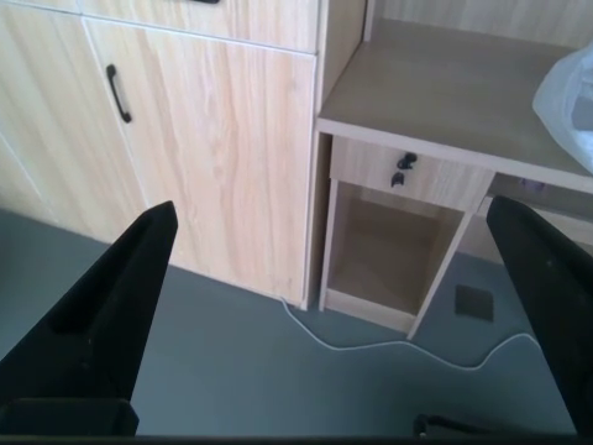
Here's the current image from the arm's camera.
Input: Say the depth of the surface at [66, 263]. Use inches. A rough figure will do.
Output: 49
Input: Determine whether the surface at [476, 160] is positioned farther from the camera than the surface at [193, 160]. Answer yes or no.
Output: No
Input: how far is it the surface at [193, 160] to the surface at [66, 263]
Use inches. A rough figure will do.
Output: 26
Input: Distance of the surface at [309, 360] from the lens? Use inches. A rough figure will do.
Output: 44
